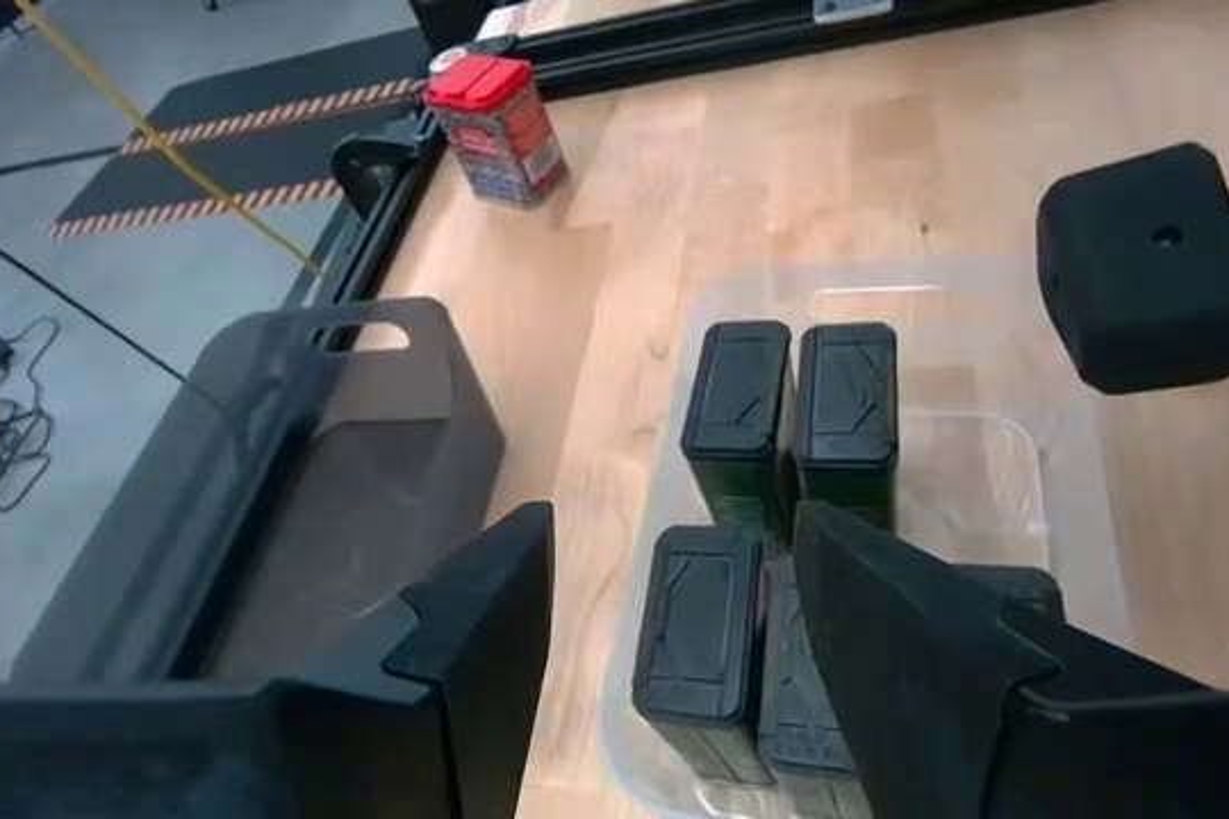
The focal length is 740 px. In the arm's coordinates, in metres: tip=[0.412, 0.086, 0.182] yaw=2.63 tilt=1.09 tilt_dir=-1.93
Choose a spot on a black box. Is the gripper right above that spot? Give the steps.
Black box: at (699, 647)
Spot straight below the gripper: (757, 751)
Offset right in the picture ≈ -0.011 m
Offset up in the picture ≈ 0.027 m
Picture right, in the arm's axes = (cos(yaw), sin(yaw)) = (cos(2.63), sin(2.63)) = (-0.872, 0.490)
Picture up, in the arm's axes = (-sin(yaw), cos(yaw)) = (-0.490, -0.872)
Move = offset right × picture right + offset up × picture up = -0.011 × (-0.872, 0.490) + 0.027 × (-0.490, -0.872) = (-0.004, -0.029) m
Target = tip + move = (0.412, 0.086) + (-0.004, -0.029) = (0.408, 0.057) m
Length of the move = √((-0.004)² + (-0.029)²) = 0.029 m
Lined up (within 0.02 m)? 0.029 ≥ 0.02, so no
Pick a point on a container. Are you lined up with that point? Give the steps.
Container: at (997, 476)
Spot straight below the gripper: (757, 751)
Offset right in the picture ≈ 0.103 m
Offset up in the picture ≈ 0.119 m
Picture right, in the arm's axes = (cos(yaw), sin(yaw)) = (cos(2.63), sin(2.63)) = (-0.872, 0.490)
Picture up, in the arm's axes = (-sin(yaw), cos(yaw)) = (-0.490, -0.872)
Move = offset right × picture right + offset up × picture up = 0.103 × (-0.872, 0.490) + 0.119 × (-0.490, -0.872) = (-0.148, -0.053) m
Target = tip + move = (0.412, 0.086) + (-0.148, -0.053) = (0.264, 0.033) m
Length of the move = √((-0.148)² + (-0.053)²) = 0.157 m
Lined up (within 0.02 m)? 0.157 ≥ 0.02, so no
